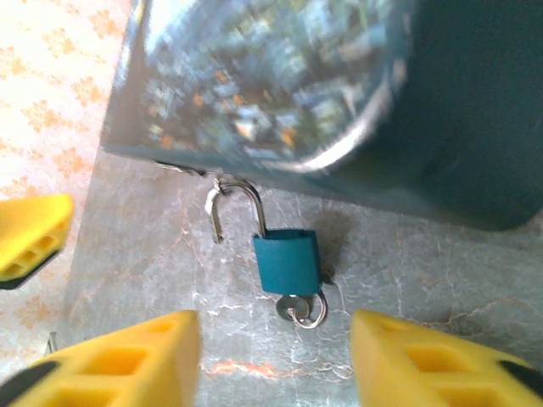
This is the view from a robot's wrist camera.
Input: What's the camera's distance to the key at (x=299, y=309), in centimeters?
Output: roughly 14.1 cm
Input: The painted tin at (x=279, y=77) and the worktop at (x=475, y=281): which is further from the camera?
Output: the worktop
Input: Distance, the spot at (x=308, y=58) to the padlock at (x=287, y=261), in centimeters?
Output: roughly 8.4 cm
Input: Need depth of the padlock at (x=287, y=261) from the camera. (Unit: centimeters)
Output: roughly 12.1 cm
Input: Who's farther from the camera here, the spot at (x=506, y=370) or the spot at (x=177, y=127)?
Output: the spot at (x=177, y=127)
